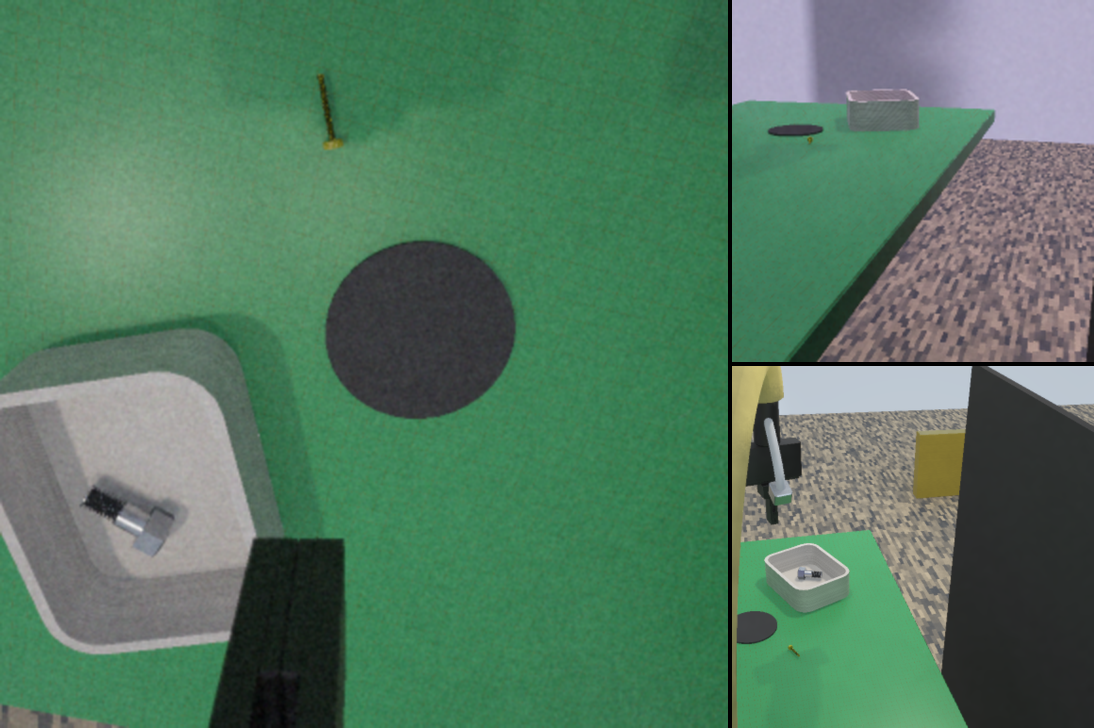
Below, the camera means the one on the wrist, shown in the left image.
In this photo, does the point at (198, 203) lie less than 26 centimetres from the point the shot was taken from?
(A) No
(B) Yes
A
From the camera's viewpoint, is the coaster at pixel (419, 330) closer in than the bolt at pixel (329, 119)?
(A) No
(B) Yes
A
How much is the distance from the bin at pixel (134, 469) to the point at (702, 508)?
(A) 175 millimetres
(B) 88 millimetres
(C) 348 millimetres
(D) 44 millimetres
C
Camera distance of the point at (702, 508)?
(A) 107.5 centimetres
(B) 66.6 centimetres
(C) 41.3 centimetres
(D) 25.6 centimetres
C
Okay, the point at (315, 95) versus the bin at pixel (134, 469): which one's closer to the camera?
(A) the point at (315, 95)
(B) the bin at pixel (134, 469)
A
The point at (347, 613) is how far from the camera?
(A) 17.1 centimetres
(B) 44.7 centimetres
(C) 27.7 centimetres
B
